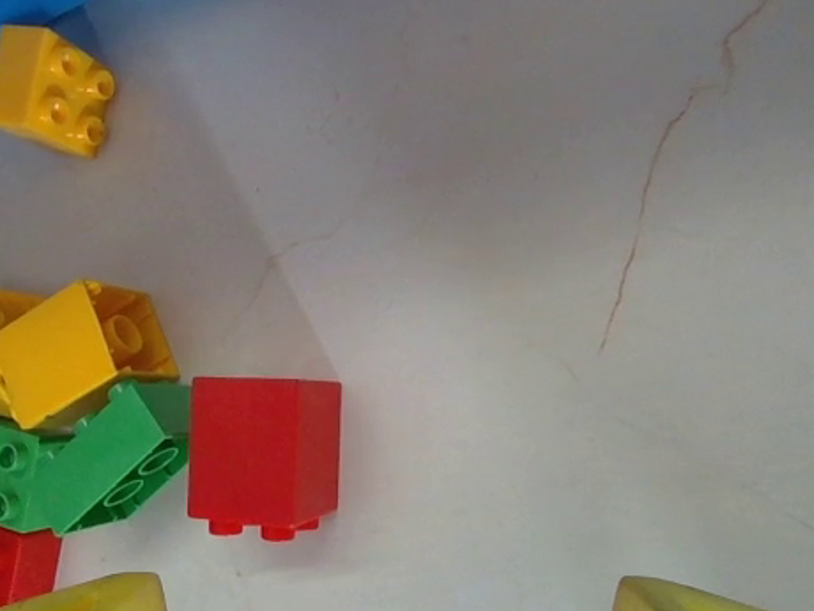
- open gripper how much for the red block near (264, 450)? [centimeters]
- around 4.2 centimeters
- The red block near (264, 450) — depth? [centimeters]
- around 18.1 centimeters
